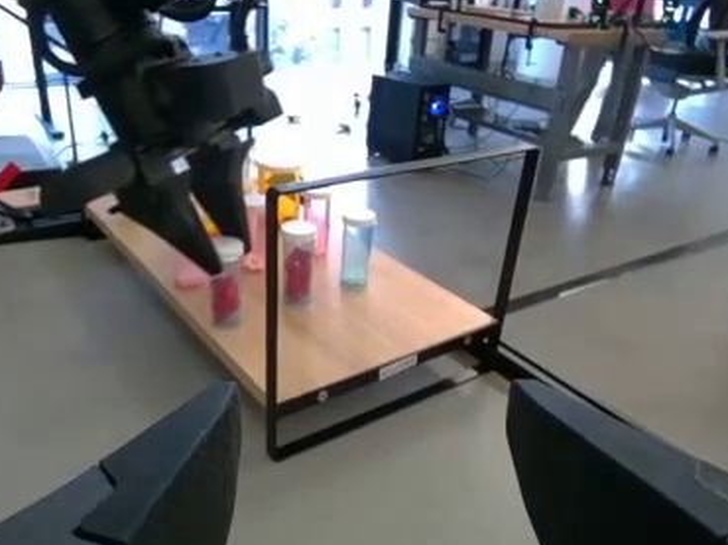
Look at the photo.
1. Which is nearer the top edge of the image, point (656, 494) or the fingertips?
the fingertips
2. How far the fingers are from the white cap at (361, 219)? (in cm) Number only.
39
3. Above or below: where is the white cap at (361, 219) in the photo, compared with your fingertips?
above
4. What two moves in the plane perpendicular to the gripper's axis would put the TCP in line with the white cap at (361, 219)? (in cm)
right by 1 and down by 5
